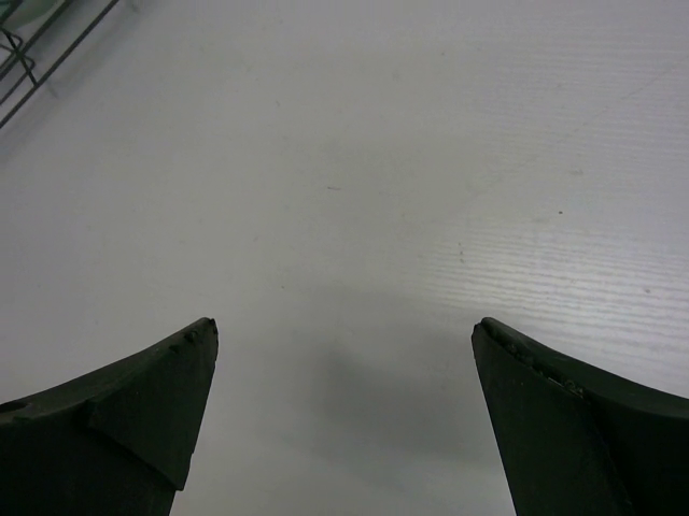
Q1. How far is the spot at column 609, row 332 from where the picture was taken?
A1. 228 mm

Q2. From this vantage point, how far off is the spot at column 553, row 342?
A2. 236 mm

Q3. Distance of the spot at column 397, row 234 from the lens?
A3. 270 mm

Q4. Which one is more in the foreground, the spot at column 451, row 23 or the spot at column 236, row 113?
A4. The spot at column 451, row 23

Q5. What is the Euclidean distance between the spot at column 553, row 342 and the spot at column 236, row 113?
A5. 268 mm

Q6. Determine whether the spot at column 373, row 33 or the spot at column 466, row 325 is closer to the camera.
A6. The spot at column 466, row 325

